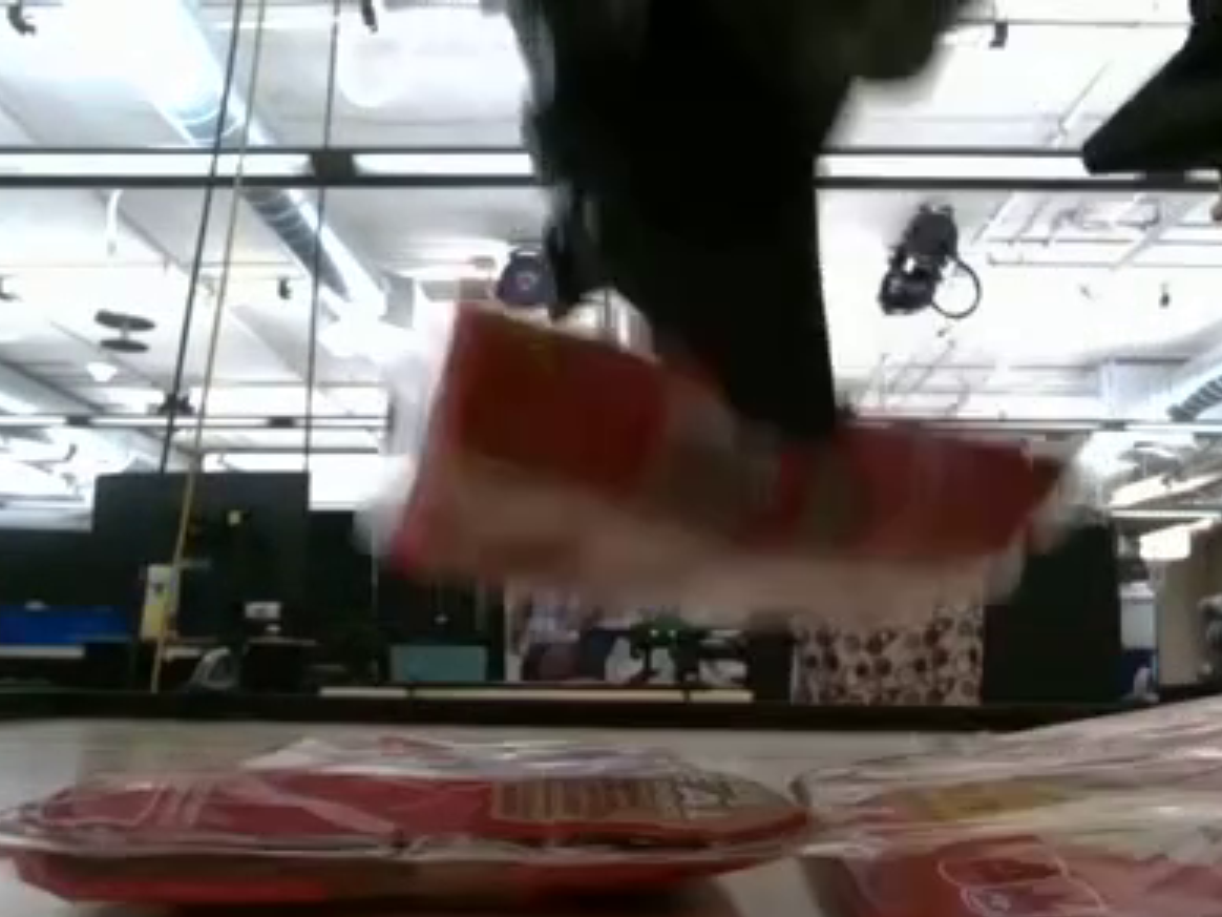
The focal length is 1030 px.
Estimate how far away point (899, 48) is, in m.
0.265
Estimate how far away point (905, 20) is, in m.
0.254
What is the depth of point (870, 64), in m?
0.273
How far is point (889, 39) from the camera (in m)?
0.261
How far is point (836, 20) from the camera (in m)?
0.253
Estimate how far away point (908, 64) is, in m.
0.271
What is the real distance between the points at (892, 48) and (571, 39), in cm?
9.6
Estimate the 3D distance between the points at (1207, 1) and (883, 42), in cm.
27.6
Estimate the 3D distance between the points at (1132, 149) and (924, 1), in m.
0.277
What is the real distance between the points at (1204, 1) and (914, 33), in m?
0.276
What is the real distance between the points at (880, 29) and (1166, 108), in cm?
26.2
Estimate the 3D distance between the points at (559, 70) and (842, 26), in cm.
7.8
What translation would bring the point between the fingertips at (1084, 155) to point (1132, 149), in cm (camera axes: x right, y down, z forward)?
1.9, -0.1, -0.6
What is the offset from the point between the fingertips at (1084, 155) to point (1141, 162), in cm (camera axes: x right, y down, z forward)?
2.2, 0.6, -0.7
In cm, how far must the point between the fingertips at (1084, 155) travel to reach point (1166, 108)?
3.7
